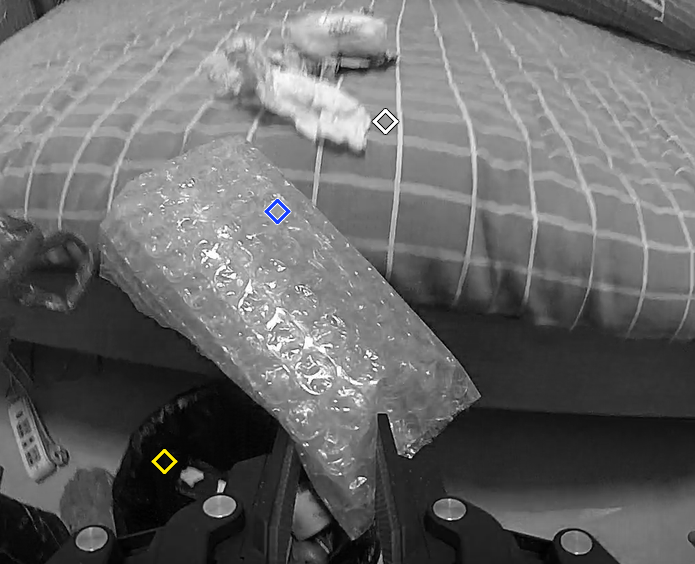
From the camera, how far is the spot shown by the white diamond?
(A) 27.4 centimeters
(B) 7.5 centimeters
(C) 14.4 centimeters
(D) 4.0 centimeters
A
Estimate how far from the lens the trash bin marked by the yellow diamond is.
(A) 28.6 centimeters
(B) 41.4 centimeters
B
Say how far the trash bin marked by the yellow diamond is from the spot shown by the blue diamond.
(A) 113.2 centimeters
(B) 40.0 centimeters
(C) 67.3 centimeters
B
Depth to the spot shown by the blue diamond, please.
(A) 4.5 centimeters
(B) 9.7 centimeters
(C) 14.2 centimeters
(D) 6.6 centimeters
C
